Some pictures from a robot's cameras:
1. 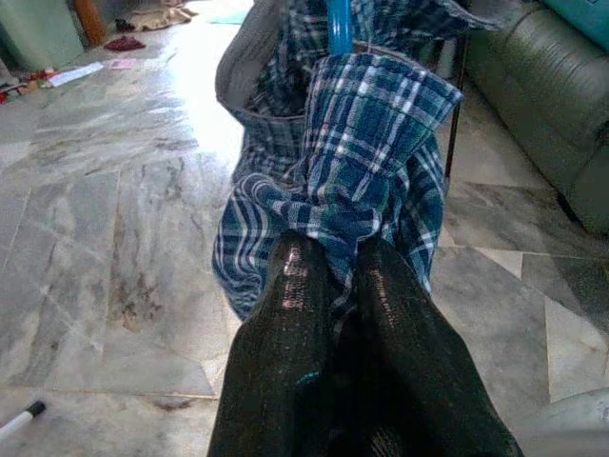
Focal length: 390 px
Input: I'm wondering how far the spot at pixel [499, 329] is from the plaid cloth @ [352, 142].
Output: approximately 104.0 cm
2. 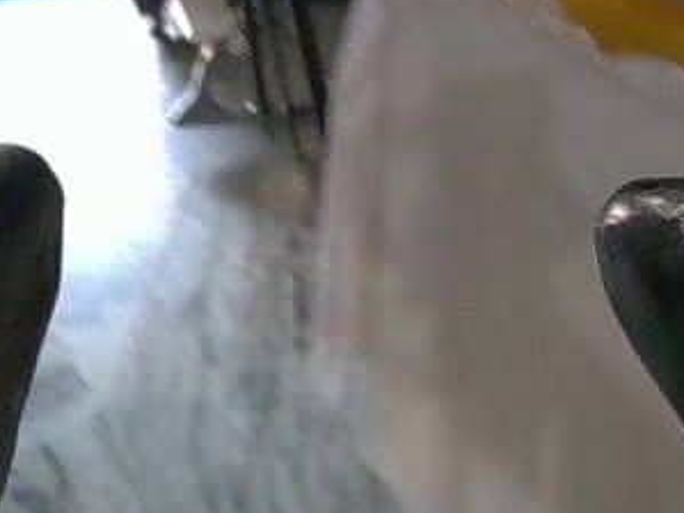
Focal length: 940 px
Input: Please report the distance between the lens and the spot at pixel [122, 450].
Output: approximately 108.6 cm
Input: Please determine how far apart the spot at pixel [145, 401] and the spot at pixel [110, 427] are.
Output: approximately 5.0 cm
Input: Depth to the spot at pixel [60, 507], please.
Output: approximately 103.7 cm
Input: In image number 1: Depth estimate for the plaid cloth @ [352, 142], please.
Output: approximately 9.1 cm
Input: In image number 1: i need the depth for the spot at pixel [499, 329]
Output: approximately 97.4 cm
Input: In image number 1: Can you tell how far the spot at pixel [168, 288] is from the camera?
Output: approximately 104.6 cm
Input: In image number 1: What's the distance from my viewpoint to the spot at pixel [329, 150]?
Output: approximately 9.3 cm
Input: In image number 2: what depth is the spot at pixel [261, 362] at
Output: approximately 117.1 cm
